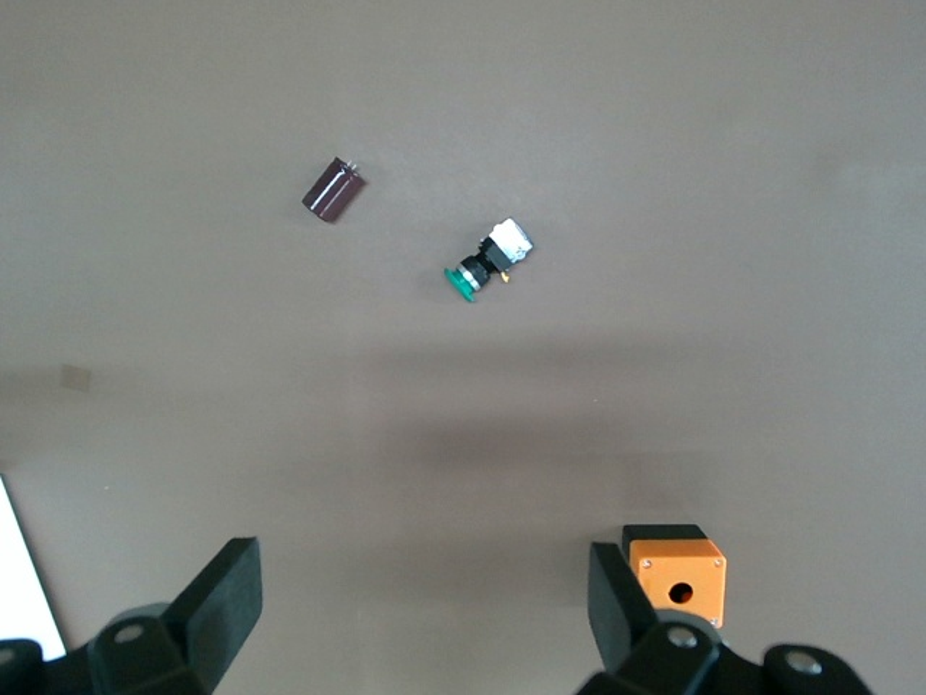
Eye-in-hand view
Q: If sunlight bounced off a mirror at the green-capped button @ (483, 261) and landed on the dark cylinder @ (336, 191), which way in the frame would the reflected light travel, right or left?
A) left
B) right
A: A
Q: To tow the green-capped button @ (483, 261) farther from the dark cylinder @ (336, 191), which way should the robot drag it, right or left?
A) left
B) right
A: B
